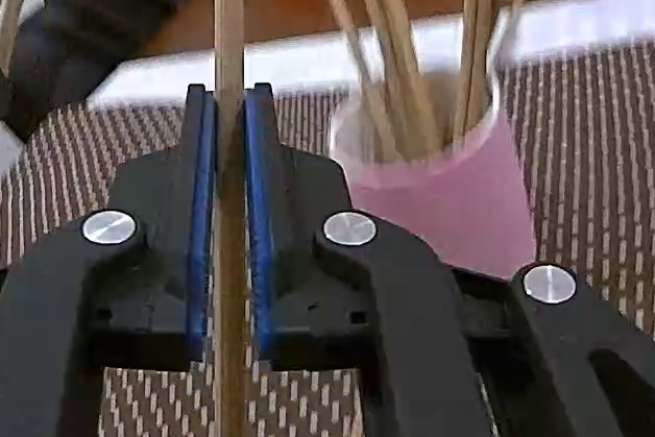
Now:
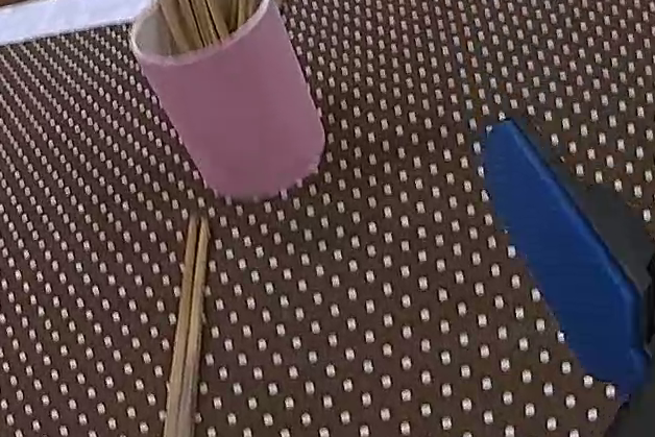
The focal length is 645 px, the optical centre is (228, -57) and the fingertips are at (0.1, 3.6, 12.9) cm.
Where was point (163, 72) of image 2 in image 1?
[369, 187]
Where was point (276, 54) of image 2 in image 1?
[501, 179]
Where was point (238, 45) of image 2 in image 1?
[459, 168]
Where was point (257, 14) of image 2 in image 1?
[480, 127]
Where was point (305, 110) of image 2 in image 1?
[522, 229]
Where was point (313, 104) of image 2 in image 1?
[529, 216]
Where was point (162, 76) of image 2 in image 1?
[361, 195]
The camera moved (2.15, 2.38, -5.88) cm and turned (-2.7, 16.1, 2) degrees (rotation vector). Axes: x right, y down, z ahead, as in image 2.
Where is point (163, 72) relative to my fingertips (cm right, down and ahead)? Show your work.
Match in image 1: (369, 187)
Lens distortion: too large to triangulate
Estimated depth ≈ 31.8 cm
Right of the camera ≈ -3.3 cm
Down from the camera ≈ 6.5 cm
Offset = (right, down, depth) - fingertips = (-3.3, 6.5, 31.8) - (0.1, 3.6, 12.9) = (-3.4, 2.9, 18.9) cm
Between the fingers? no
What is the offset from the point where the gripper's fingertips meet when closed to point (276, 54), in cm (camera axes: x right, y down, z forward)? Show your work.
Match in image 1: (501, 179)
Lens distortion: too large to triangulate
Estimated depth ≈ 33.1 cm
Right of the camera = (x - centre x) · depth / focal length = (276 - 228) · 33.1 / 645 = 2.5 cm
Down from the camera = (y - centre y) · depth / focal length = (54 - (-57)) · 33.1 / 645 = 5.7 cm
Offset = (right, down, depth) - fingertips = (2.5, 5.7, 33.1) - (0.1, 3.6, 12.9) = (2.4, 2.1, 20.2) cm
Between the fingers? no
